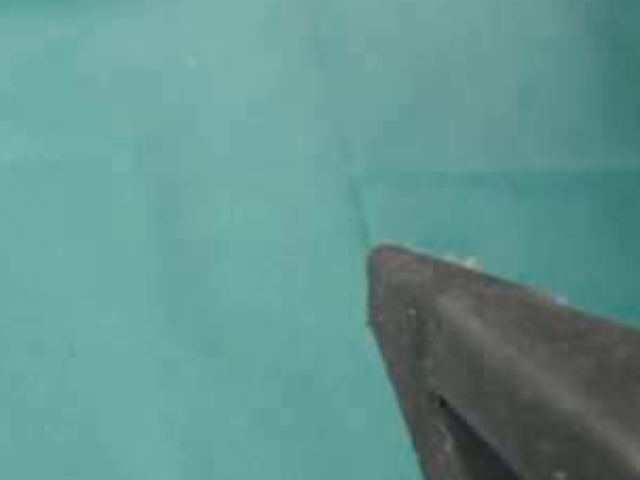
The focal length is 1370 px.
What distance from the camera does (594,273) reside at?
0.520m

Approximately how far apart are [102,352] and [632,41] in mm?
312

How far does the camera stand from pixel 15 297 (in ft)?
1.549

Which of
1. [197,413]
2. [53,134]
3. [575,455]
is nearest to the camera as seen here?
[575,455]

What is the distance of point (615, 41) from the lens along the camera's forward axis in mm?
644

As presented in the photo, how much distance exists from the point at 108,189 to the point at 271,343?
9.8 centimetres

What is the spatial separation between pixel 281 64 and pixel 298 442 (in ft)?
0.693

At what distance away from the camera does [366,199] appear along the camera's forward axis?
0.536 m

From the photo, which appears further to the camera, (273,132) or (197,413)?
(273,132)

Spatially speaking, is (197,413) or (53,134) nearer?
(197,413)

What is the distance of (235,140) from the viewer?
554 mm

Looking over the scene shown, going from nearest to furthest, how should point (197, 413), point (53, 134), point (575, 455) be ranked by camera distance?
point (575, 455)
point (197, 413)
point (53, 134)

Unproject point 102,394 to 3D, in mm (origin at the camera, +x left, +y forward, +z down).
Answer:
(71, 445, 50)

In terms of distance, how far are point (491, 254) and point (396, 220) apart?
0.037 m

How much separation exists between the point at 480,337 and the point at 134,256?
38.2 cm

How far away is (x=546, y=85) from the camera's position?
0.611 metres

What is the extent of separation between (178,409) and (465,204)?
0.156 metres

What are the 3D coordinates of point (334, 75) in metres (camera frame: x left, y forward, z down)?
(-0.006, 0.597, -0.071)

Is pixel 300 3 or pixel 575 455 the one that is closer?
pixel 575 455

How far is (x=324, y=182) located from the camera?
1.775 feet

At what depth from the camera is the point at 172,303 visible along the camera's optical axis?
18.91 inches

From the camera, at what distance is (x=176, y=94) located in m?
0.573

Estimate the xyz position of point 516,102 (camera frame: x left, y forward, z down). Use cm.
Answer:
(-8.3, 59.8, -5.8)
